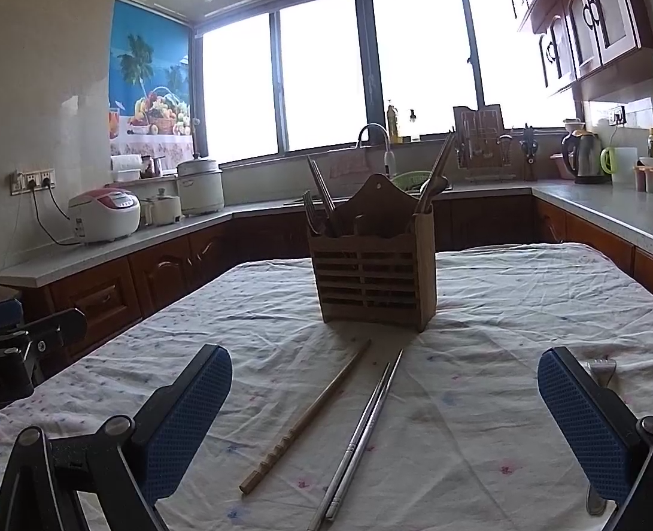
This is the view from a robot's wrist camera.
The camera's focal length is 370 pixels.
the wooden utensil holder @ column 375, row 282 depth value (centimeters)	44.4
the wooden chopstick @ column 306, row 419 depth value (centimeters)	28.9
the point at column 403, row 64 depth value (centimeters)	206.4
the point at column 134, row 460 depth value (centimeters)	6.7
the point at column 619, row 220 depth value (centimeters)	57.0
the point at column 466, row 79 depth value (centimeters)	195.5
